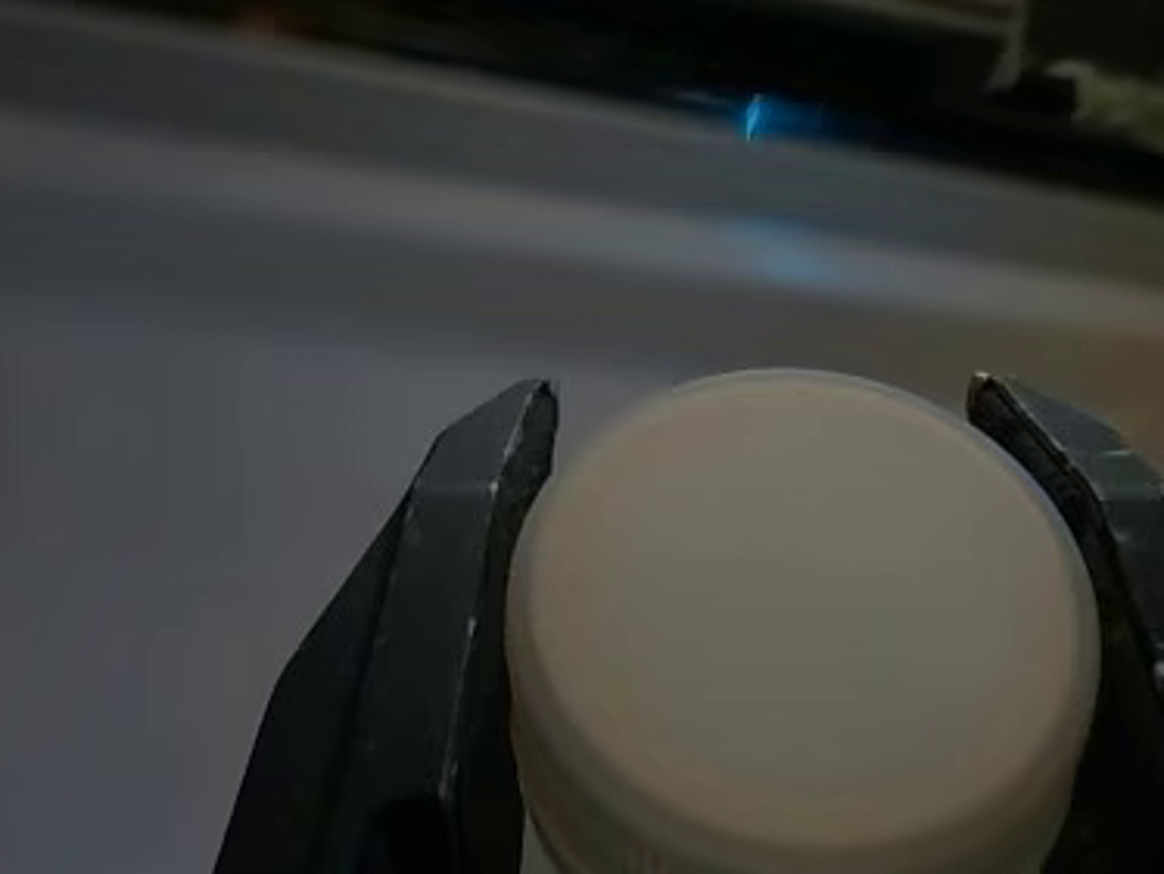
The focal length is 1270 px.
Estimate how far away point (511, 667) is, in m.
0.076
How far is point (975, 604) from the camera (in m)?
0.077
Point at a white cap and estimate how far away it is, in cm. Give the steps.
Pixel: (807, 651)
Edges: (515, 679), (1097, 679)
Size in pixels = 1097 - 515 = 582 px
Physical size ≈ 3.4 cm
Depth = focal length × physical size / size in pixels = 1270 × 3.4 / 582 = 7.4 cm
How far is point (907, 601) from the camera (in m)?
0.077
